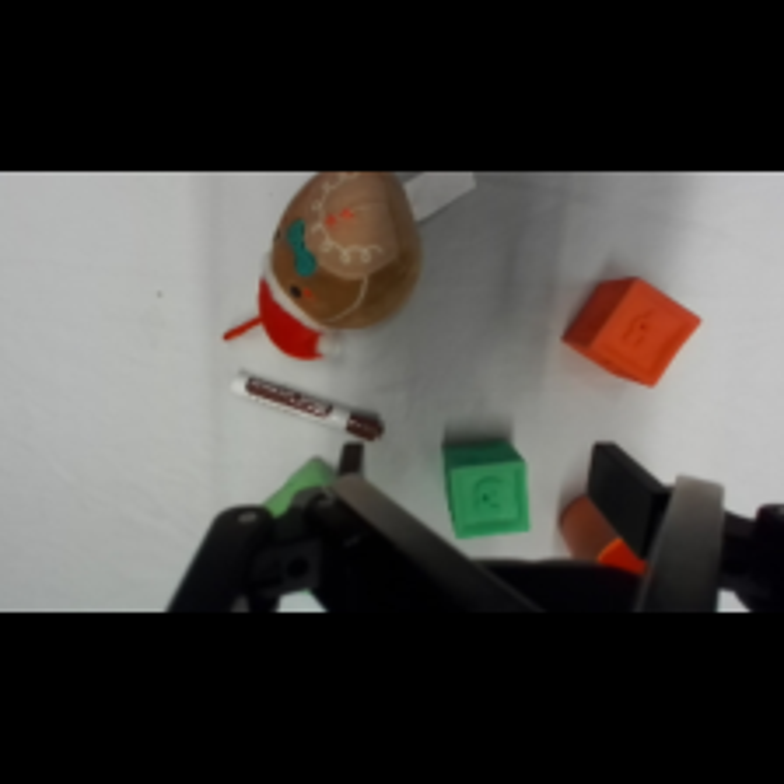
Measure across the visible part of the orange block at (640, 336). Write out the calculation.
Physical size ≈ 7.7 cm
Opposite edges: (585, 299), (675, 359)
Size in pixels = √((675 − 585)² + (359 − 299)²) = 108 px
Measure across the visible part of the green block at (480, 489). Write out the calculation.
Physical size ≈ 5.8 cm
Opposite edges: (451, 493), (527, 485)
Size in pixels = √((527 − 451)² + (493 − 485)²) = 76 px
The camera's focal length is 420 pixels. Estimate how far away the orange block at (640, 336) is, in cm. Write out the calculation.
Depth = focal length × physical size ÷ size in pixels = 420 × 7.7 ÷ 108 = 29.9 cm
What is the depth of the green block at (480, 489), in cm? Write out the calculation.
Depth = focal length × physical size ÷ size in pixels = 420 × 5.8 ÷ 76 = 32.1 cm
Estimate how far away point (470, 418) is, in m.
0.359
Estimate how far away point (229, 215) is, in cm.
32.7
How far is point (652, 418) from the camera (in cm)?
36.0
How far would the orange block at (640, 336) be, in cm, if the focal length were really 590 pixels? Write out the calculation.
Depth = focal length × physical size ÷ size in pixels = 590 × 7.7 ÷ 108 = 42.1 cm
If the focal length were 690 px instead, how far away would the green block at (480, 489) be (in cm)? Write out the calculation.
Depth = focal length × physical size ÷ size in pixels = 690 × 5.8 ÷ 76 = 52.7 cm
